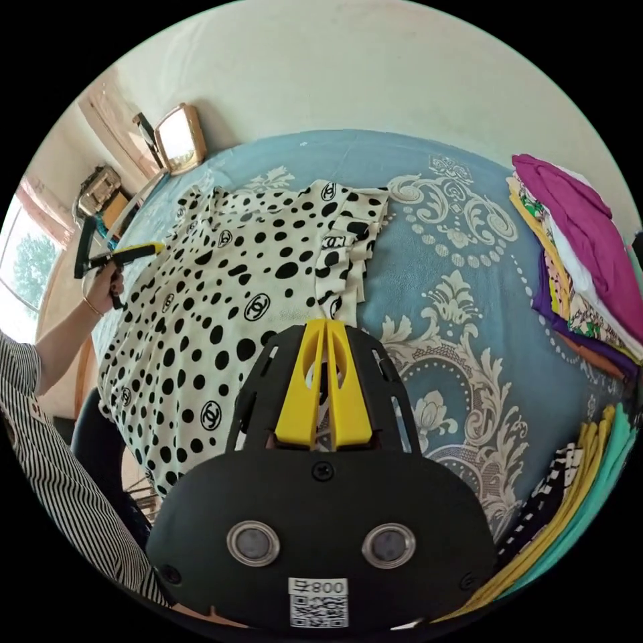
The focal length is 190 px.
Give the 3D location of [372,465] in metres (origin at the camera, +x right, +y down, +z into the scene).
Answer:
(0.015, 0.042, 0.046)

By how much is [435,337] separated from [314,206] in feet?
1.114

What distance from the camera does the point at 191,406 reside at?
25.5 centimetres

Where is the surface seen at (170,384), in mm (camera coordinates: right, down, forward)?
(-296, 112, 281)

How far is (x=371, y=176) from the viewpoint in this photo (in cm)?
35.9

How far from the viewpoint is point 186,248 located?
0.421m

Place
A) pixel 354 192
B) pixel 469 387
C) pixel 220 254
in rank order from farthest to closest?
1. pixel 220 254
2. pixel 354 192
3. pixel 469 387

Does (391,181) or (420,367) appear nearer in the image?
(420,367)

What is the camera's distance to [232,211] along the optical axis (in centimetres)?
42.7

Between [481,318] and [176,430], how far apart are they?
20.93 inches

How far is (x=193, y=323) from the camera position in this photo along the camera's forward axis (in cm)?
31.4

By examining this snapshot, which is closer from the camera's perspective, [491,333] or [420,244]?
[491,333]

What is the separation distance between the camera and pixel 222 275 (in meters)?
0.340

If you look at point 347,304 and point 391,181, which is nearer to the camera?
point 347,304

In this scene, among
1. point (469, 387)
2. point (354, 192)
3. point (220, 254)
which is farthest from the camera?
point (220, 254)

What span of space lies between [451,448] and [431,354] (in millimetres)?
125

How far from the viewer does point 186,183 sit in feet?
2.217

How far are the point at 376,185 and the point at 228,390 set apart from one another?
0.502 meters

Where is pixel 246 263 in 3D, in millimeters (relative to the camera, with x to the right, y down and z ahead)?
(-150, -123, 338)

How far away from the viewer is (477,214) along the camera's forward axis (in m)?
0.274

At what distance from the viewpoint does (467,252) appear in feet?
0.824

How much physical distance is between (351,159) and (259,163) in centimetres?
35.1

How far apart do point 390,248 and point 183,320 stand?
41.6 centimetres
